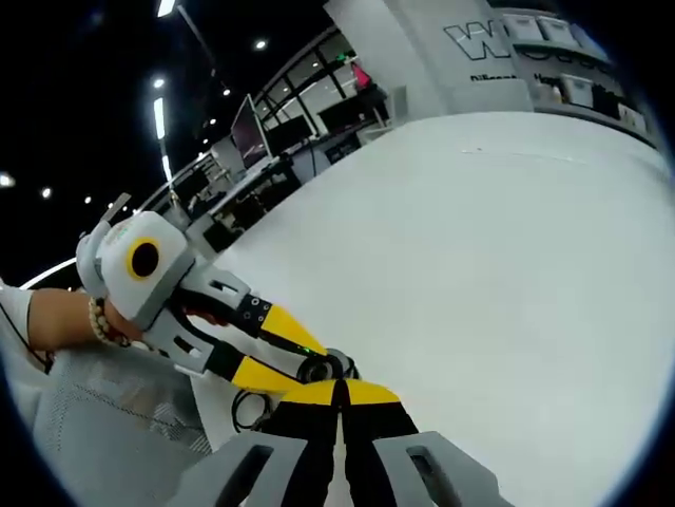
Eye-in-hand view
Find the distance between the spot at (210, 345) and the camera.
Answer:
121 millimeters
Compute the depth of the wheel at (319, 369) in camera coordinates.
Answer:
132 millimeters
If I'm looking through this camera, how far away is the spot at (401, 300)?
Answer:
175 millimeters
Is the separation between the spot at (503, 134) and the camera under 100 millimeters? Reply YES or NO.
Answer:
NO
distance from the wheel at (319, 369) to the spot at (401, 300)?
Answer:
85 millimeters
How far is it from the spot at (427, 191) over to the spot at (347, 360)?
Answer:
245 millimeters
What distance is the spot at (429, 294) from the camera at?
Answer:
166 millimeters
